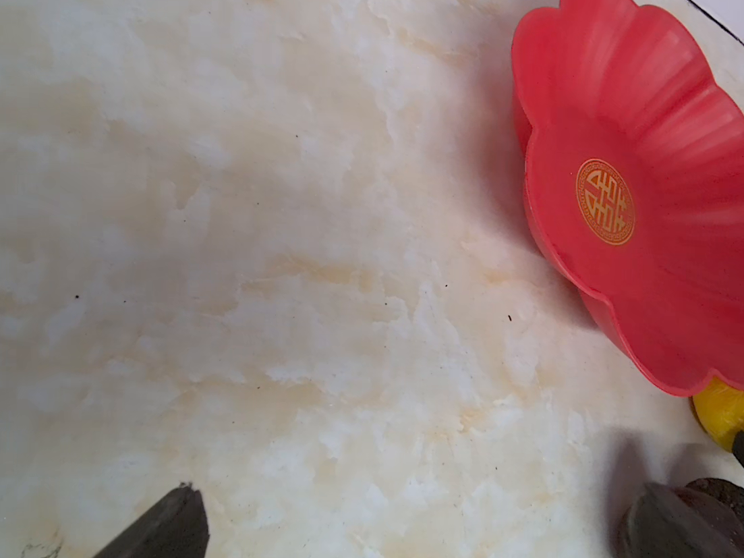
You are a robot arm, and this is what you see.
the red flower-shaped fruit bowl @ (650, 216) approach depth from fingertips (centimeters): 25.1
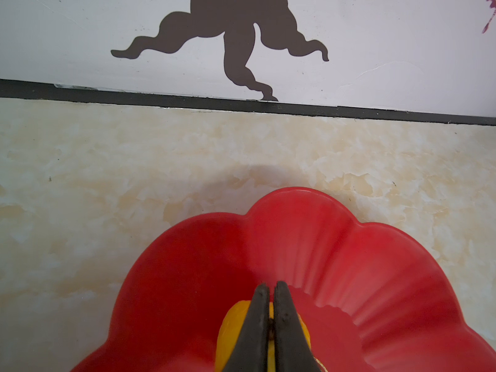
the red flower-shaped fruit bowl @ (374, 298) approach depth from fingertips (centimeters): 4.4
